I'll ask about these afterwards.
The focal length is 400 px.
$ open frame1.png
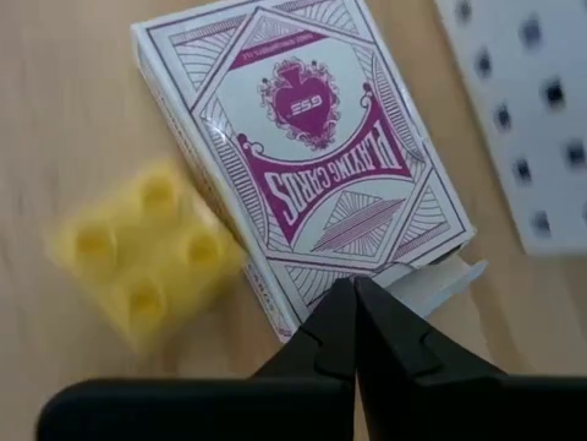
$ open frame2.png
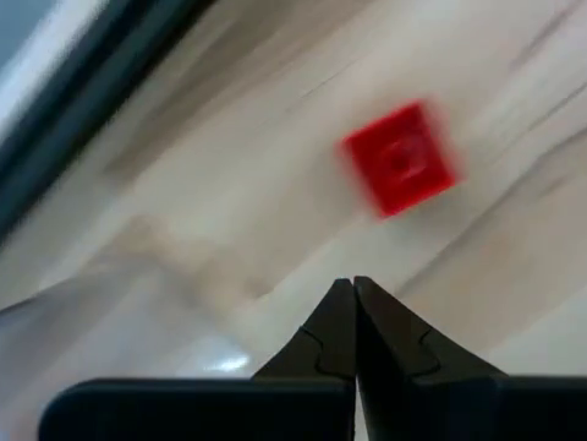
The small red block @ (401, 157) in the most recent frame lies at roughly 150 millimetres from the camera.
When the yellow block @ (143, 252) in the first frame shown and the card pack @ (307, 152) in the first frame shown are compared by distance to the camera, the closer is the yellow block.
